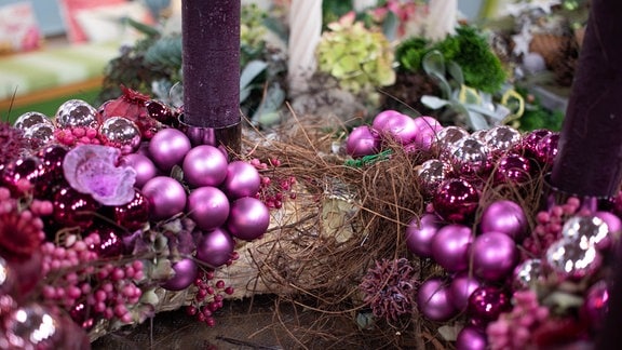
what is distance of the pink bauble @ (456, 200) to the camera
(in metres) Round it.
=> 0.67 m
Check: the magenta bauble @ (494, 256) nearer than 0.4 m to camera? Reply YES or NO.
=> NO
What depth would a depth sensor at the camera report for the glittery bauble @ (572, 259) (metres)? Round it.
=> 0.59 m
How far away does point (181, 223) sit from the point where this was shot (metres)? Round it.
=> 0.68 m
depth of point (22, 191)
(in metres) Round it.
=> 0.63 m
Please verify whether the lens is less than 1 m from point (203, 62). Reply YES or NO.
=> YES
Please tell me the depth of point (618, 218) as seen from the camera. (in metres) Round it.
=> 0.64 m
